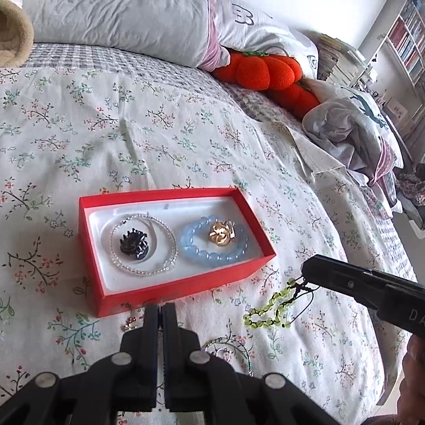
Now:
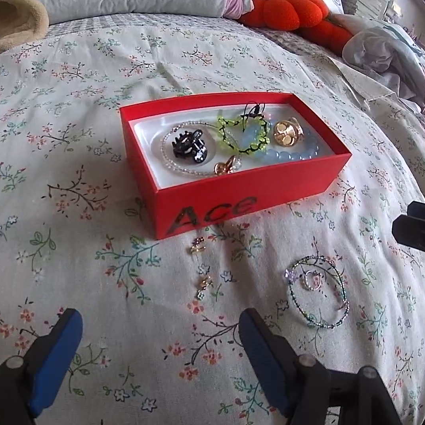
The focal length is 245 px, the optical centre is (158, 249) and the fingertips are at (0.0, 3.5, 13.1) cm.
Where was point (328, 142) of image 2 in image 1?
[257, 238]
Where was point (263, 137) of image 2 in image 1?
[198, 238]
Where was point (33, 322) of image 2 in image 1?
out of view
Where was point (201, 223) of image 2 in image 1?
[135, 307]
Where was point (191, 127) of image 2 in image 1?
[138, 221]
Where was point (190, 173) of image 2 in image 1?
[131, 271]
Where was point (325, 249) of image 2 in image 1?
[238, 329]
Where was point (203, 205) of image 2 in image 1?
[137, 301]
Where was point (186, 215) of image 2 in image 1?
[124, 305]
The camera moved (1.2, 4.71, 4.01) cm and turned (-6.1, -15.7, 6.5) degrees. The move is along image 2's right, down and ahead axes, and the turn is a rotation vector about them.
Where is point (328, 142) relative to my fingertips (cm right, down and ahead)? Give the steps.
In image 1: (257, 238)
Lens distortion: too large to triangulate
Depth by eye ≈ 16.9 cm
Right of the camera ≈ 15.6 cm
Down from the camera ≈ -9.9 cm
From the fingertips = (right, down, depth) − fingertips = (15.6, -9.9, 16.9) − (0.0, 3.5, 13.1) = (15.6, -13.4, 3.8) cm
Between the fingers? no
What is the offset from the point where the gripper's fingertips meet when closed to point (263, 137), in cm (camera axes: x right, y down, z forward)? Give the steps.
In image 1: (198, 238)
Lens distortion: too large to triangulate
Depth by eye ≈ 16.2 cm
Right of the camera ≈ 8.0 cm
Down from the camera ≈ -8.6 cm
From the fingertips = (right, down, depth) − fingertips = (8.0, -8.6, 16.2) − (0.0, 3.5, 13.1) = (8.0, -12.1, 3.1) cm
Between the fingers? no
